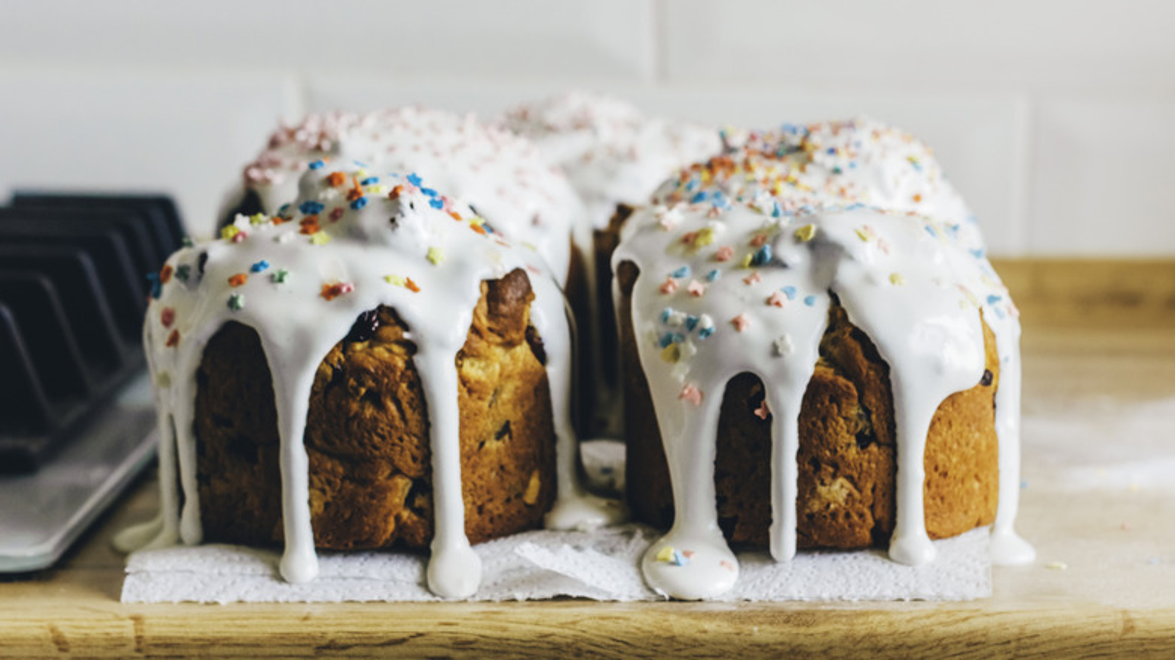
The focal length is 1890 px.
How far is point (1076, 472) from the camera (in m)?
0.57
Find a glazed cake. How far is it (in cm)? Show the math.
Location: (363, 381)
Endpoints: (146, 345), (567, 413)
Span in pixels = sqrt((567 - 146)**2 + (413 - 345)**2) = 426 px
Physical span ~ 11.3 cm
Distance from the camera = focal length * physical span / span in pixels = 1890 * 11.3 / 426 = 50.1 cm
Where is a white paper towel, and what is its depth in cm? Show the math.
Location: (556, 568)
Endpoints: (128, 574), (990, 568)
Span in pixels = sqrt((990 - 128)**2 + (574 - 568)**2) = 862 px
Physical span ~ 22.5 cm
Distance from the camera = focal length * physical span / span in pixels = 1890 * 22.5 / 862 = 49.3 cm
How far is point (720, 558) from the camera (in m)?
0.49
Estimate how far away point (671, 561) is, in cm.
49.0
